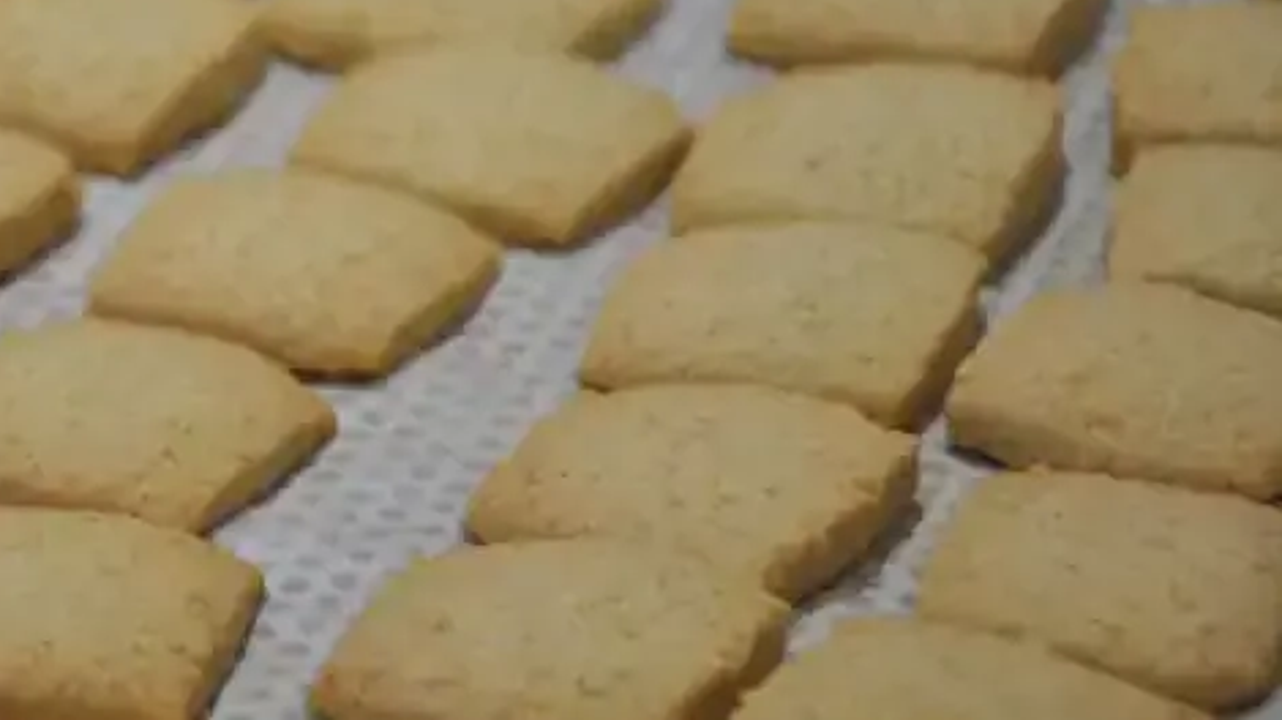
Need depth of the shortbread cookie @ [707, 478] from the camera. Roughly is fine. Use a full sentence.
The shortbread cookie @ [707, 478] is at a depth of 63 centimetres.
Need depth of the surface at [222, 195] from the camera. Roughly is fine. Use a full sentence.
The surface at [222, 195] is at a depth of 69 centimetres.
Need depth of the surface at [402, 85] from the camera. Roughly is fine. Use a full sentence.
The surface at [402, 85] is at a depth of 71 centimetres.
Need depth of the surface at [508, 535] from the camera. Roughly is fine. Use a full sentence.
The surface at [508, 535] is at a depth of 64 centimetres.
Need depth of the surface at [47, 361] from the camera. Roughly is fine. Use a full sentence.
The surface at [47, 361] is at a depth of 66 centimetres.
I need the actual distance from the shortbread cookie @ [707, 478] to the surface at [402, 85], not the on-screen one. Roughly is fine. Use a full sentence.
The surface at [402, 85] lies at a distance from the shortbread cookie @ [707, 478] of about 10 centimetres.
